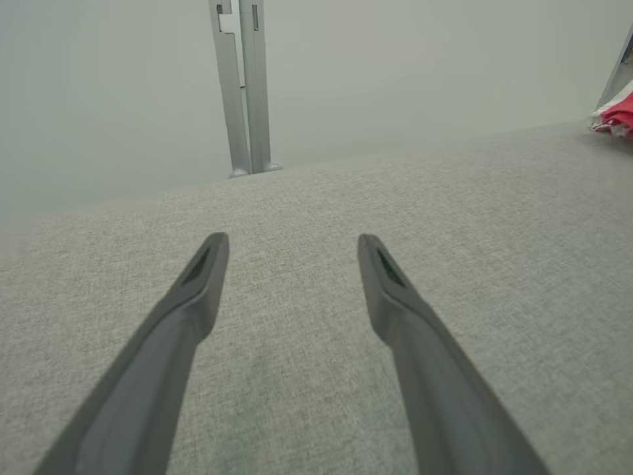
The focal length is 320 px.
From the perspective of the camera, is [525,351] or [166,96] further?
[166,96]

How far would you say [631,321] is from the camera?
0.161m

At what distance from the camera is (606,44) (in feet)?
2.603

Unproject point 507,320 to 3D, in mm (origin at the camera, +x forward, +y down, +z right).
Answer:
(159, 39, 89)

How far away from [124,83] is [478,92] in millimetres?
705

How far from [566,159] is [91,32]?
59.1 centimetres

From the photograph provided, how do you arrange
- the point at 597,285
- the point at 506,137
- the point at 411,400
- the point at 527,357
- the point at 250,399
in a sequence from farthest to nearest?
1. the point at 506,137
2. the point at 597,285
3. the point at 527,357
4. the point at 250,399
5. the point at 411,400

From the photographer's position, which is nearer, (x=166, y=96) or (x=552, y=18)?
(x=166, y=96)

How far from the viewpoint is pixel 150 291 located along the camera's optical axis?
16.6cm

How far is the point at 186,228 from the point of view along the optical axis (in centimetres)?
21.5

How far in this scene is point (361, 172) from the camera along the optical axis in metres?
0.302

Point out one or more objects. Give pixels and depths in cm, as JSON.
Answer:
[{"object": "grey upright post", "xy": [257, 97], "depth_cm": 54.0}]

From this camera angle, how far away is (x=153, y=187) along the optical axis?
1.797 feet

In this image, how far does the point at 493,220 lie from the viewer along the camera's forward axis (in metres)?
0.226

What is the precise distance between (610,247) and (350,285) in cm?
16.6

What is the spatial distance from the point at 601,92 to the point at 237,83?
97.7 centimetres

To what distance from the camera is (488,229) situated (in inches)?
8.54

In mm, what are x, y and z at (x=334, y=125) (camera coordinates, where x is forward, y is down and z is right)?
(630, -221, 36)
